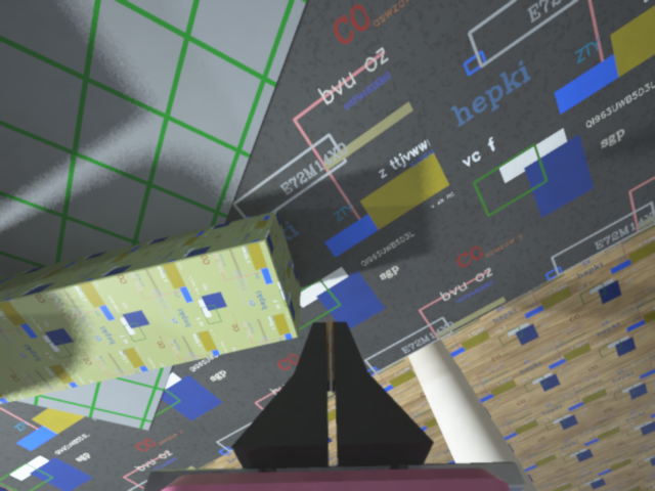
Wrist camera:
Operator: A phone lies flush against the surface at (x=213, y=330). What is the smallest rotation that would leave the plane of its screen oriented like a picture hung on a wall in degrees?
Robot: about 90°
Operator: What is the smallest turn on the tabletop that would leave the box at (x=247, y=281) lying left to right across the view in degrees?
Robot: about 13°
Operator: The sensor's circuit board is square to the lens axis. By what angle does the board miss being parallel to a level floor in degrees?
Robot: about 23°
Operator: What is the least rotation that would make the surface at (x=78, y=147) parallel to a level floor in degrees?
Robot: about 0°
